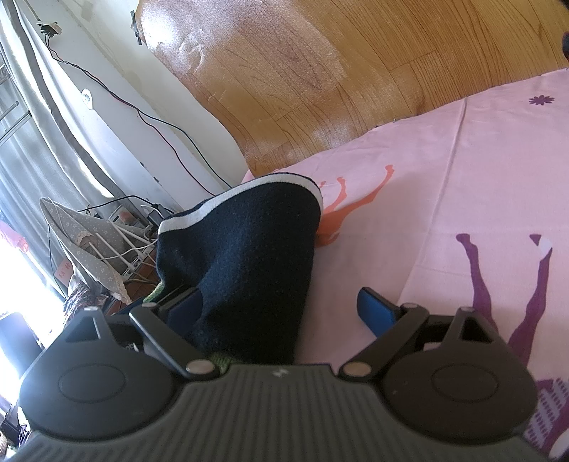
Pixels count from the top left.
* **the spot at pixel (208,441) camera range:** 4 cm
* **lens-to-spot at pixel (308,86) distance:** 31 cm
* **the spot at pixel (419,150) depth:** 27 cm
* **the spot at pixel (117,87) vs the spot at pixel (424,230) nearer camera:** the spot at pixel (424,230)
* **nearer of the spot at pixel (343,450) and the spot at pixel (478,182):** the spot at pixel (343,450)
